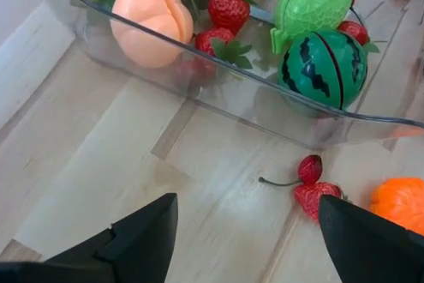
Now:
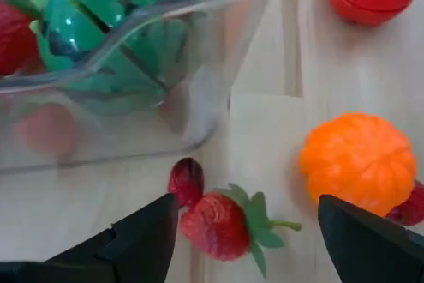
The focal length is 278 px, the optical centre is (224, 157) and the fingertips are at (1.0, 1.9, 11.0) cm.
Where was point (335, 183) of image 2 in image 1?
[393, 214]
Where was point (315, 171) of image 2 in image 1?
[384, 202]
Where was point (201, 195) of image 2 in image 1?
[316, 180]
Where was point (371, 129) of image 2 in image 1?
out of view
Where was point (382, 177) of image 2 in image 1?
[422, 224]
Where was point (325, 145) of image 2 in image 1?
[398, 190]
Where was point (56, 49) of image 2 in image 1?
[308, 73]
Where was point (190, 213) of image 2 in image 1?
[304, 187]
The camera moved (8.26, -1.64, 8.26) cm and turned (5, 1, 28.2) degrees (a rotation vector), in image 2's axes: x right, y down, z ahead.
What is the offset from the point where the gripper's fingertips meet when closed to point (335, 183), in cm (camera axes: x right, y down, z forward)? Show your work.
Match in image 1: (393, 214)
Lens distortion: small
With the camera's turn undone = (393, 214) rotated by (-5, -1, -28.2) degrees = (401, 152)
Disparity in x = 401 − 335 = 66 px
Pixels from centre = 401 − 224 = 177 px
Depth = (focal length × move right − pixels from centre × move ahead) / disparity = (278 × 8.26 − 177 × 8.26) / 66 = (2296.28 − 1462.02) / 66 = 834.26 / 66 = 12.6 cm
Right of the camera = (x − centre x) × depth / focal length = (335 − 224) × 12.6 / 278 = 5.0 cm
Down from the camera = (y − centre y) × depth / focal length = (183 − 157) × 12.6 / 278 = 1.2 cm
From the fingertips = (right, down, depth) − fingertips = (5.0, 1.2, 12.6) − (1.0, 1.9, 11.0) = (4.0, -0.7, 1.6) cm
Is that point where the fingertips would close? no
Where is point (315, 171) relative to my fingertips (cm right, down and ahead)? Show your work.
Match in image 1: (384, 202)
Lens distortion: small
With the camera's turn undone = (384, 202) rotated by (-5, -1, -28.2) degrees = (387, 146)
Disparity in x = 387 − 315 = 72 px
Pixels from centre = 387 − 224 = 163 px
Depth = (focal length × move right − pixels from centre × move ahead) / disparity = (278 × 8.26 − 163 × 8.26) / 72 = (2296.28 − 1346.38) / 72 = 949.9 / 72 = 13.2 cm
Right of the camera = (x − centre x) × depth / focal length = (315 − 224) × 13.2 / 278 = 4.3 cm
Down from the camera = (y − centre y) × depth / focal length = (171 − 157) × 13.2 / 278 = 0.7 cm
From the fingertips = (right, down, depth) − fingertips = (4.3, 0.7, 13.2) − (1.0, 1.9, 11.0) = (3.3, -1.2, 2.2) cm
Is that point where the fingertips would close? no
